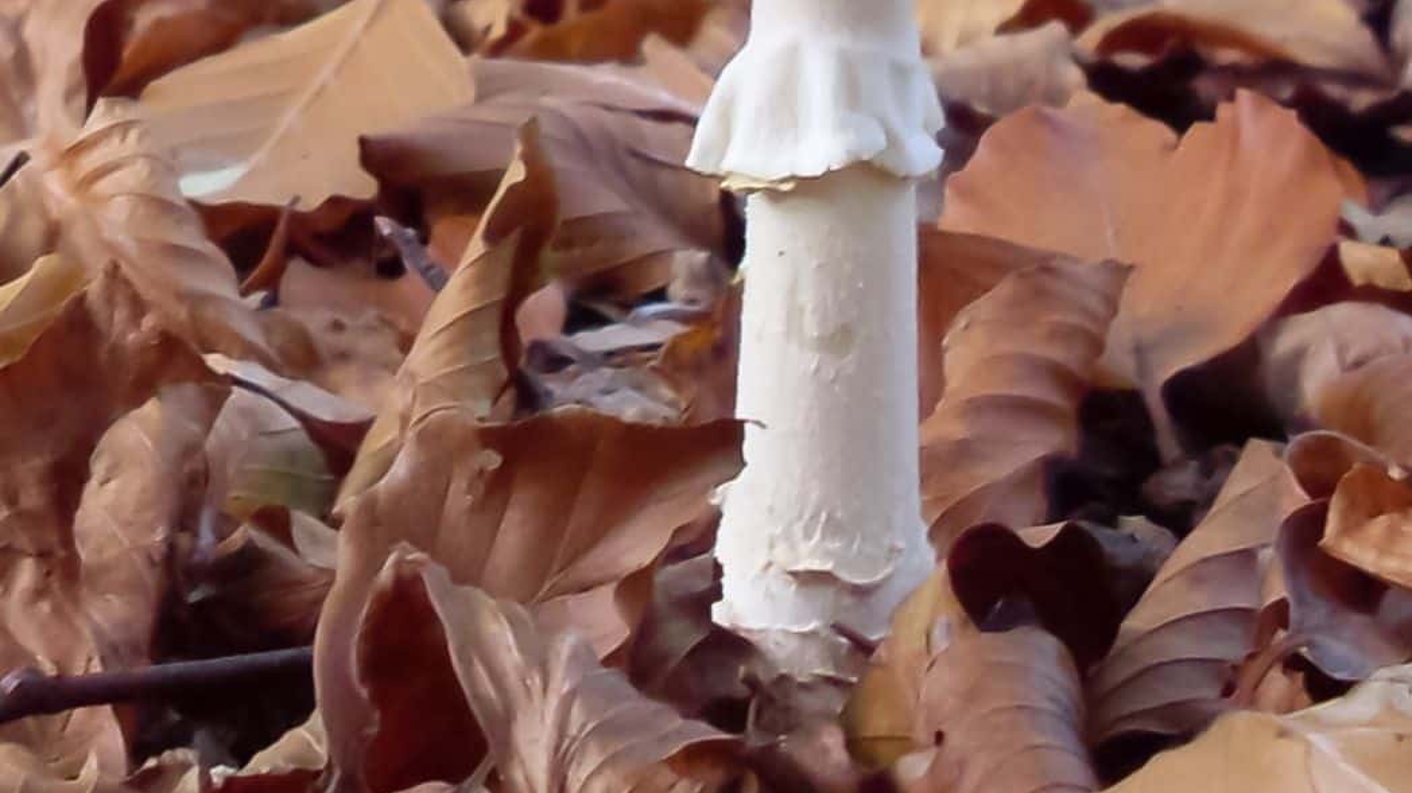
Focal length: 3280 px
What's the distance from my viewpoint to the brown leaf with veins near (523, 521)? (in centimeters) 35.2
Compute the depth of the beech leaf near (306, 100) in camera coordinates. (in centimeters) 47.7
What's the camera depth reading for the mushroom stem near (827, 216)? (in centimeters) 37.1
